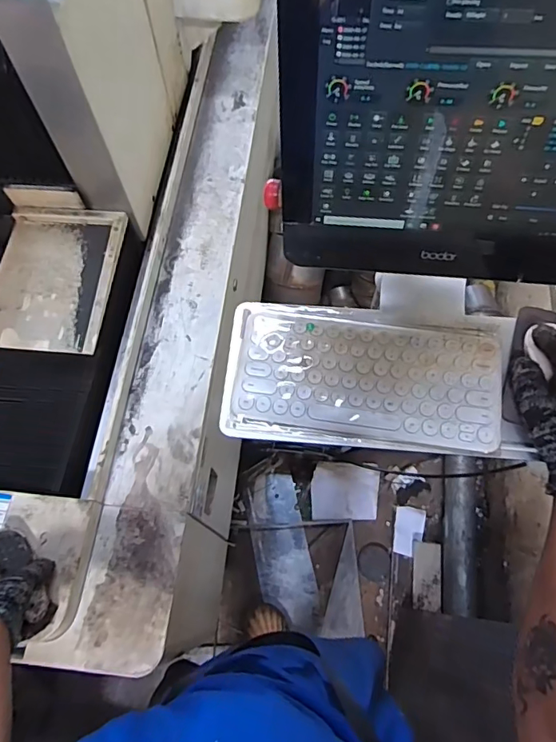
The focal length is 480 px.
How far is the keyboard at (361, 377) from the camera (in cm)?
53.9
